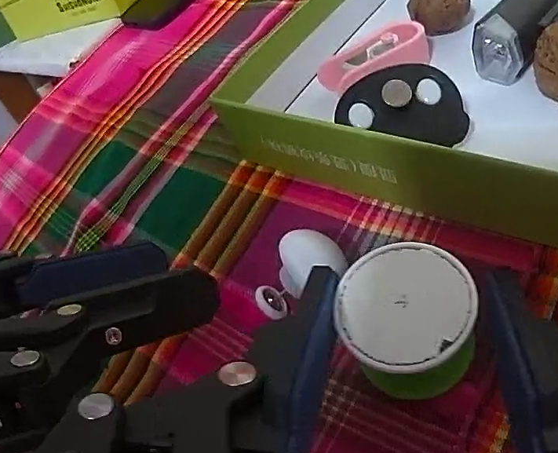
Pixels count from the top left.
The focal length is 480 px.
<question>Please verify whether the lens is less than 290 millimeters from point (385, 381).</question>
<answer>Yep</answer>
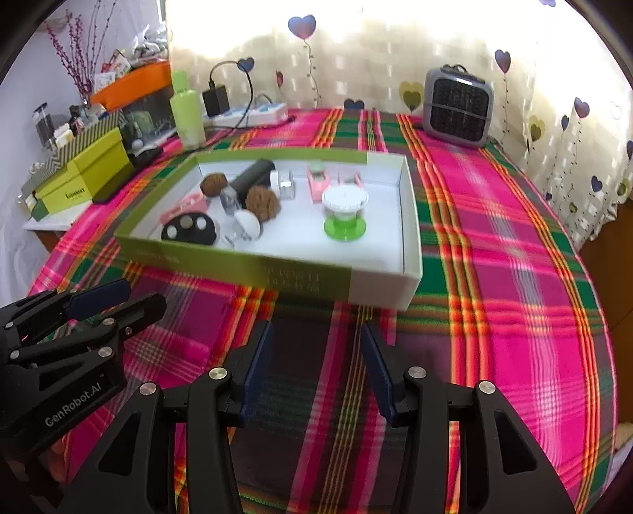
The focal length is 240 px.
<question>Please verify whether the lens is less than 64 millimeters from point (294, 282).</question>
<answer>Nope</answer>
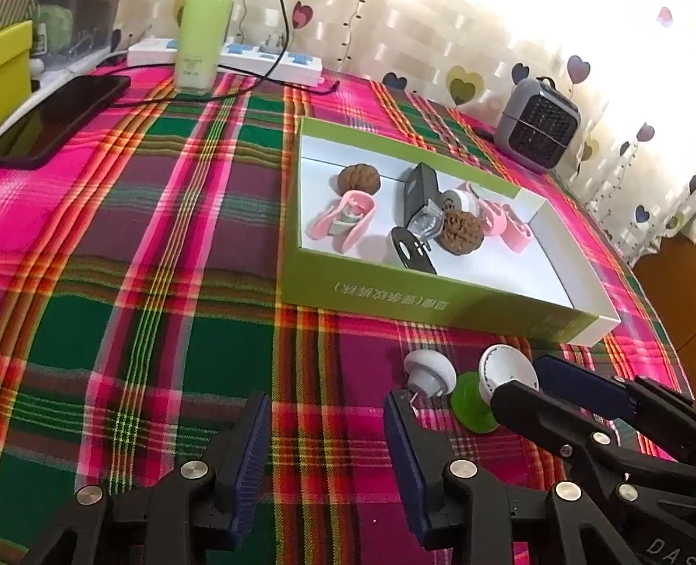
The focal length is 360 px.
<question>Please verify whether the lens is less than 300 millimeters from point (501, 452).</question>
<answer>Yep</answer>
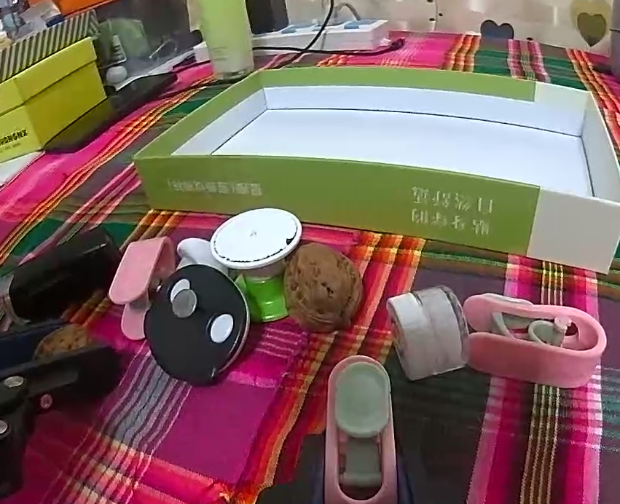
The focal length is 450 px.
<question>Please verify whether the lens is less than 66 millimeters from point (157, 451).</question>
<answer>Nope</answer>
